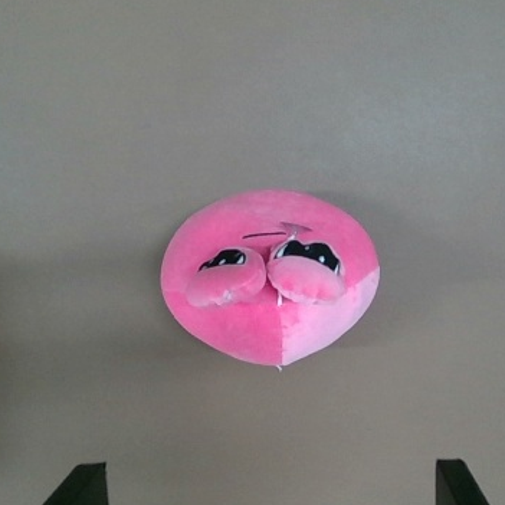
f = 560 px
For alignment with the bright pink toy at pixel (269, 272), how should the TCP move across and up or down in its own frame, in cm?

It's 1.5 cm left and 3.0 cm up.

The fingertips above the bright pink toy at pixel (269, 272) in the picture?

No.

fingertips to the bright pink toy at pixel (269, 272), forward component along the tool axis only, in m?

I'd say 0.235 m.

